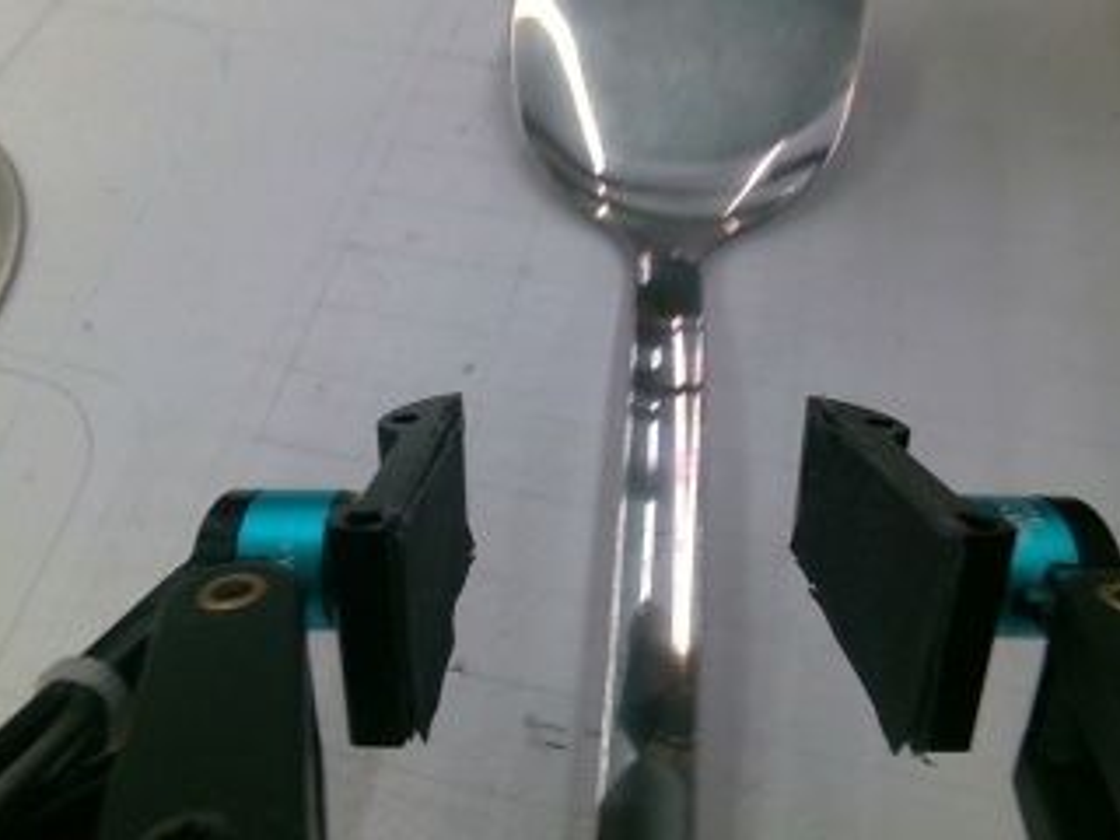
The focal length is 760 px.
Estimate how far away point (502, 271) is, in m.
0.194
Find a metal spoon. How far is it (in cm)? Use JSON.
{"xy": [680, 96], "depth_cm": 20.6}
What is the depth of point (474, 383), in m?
0.178
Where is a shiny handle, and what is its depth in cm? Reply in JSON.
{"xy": [656, 572], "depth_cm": 15.5}
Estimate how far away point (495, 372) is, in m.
0.179
